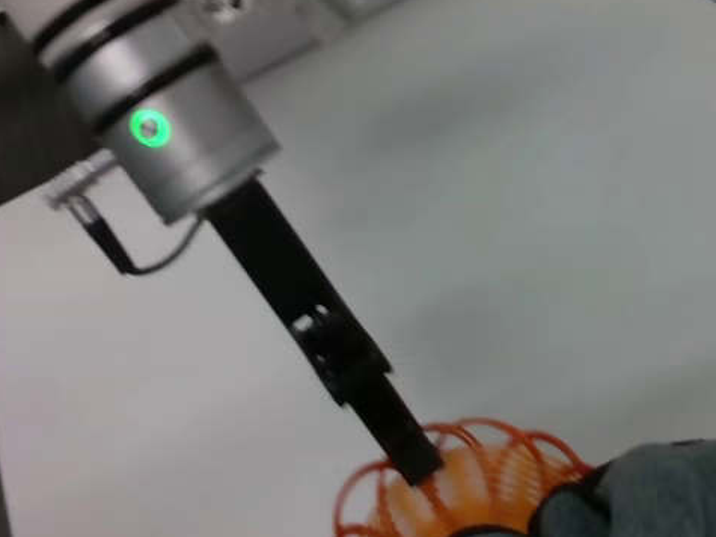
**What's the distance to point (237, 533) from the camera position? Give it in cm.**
Looks like 48.4 cm.

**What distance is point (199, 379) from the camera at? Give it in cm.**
I'd estimate 52.5 cm.

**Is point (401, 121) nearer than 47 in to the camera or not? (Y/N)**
Y

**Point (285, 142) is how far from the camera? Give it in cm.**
Somewhere near 58.4 cm.

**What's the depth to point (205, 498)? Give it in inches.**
Roughly 19.5 in.

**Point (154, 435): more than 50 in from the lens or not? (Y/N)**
N

